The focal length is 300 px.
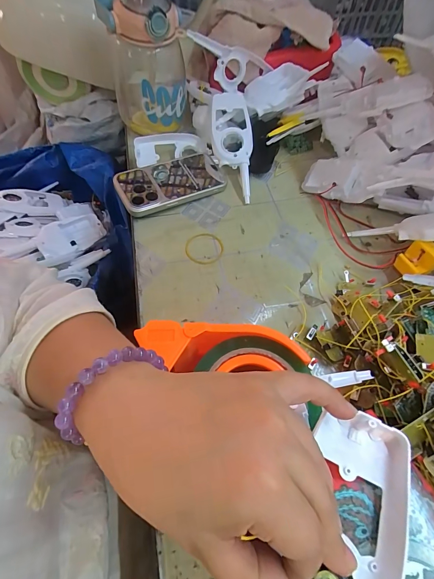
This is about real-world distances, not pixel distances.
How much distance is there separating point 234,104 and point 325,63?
170mm

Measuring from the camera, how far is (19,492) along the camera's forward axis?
18.9 centimetres

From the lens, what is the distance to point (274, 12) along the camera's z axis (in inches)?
17.53

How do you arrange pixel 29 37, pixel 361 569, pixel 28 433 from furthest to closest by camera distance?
1. pixel 29 37
2. pixel 28 433
3. pixel 361 569

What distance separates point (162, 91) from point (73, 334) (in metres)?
0.391

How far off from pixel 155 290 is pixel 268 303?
13.0 cm

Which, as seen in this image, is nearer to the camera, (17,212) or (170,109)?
(170,109)

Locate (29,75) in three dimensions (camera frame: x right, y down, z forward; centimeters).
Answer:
(-38.0, -43.2, 60.6)

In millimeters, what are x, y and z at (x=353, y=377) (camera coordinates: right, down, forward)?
(105, 67, 230)

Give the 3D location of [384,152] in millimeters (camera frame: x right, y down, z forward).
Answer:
(228, -186, 407)

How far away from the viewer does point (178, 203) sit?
0.411 meters

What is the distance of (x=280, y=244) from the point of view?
0.388 metres

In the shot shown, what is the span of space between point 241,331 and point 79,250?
390mm

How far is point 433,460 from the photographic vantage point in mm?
225

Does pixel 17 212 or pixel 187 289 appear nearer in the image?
pixel 187 289

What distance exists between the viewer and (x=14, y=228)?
514 millimetres

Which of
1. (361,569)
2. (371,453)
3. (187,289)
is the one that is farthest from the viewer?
(187,289)

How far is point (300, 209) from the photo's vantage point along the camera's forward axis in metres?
0.422

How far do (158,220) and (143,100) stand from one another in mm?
195

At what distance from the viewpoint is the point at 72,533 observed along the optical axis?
0.229m

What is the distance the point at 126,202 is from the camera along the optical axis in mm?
389

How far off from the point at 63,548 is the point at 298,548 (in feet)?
0.675
